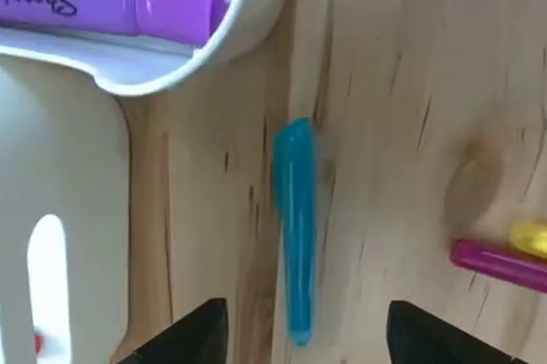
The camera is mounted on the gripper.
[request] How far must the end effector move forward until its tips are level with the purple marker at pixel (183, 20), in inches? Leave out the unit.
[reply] 1.8
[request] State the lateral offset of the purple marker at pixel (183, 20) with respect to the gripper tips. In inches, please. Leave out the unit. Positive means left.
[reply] 1.5
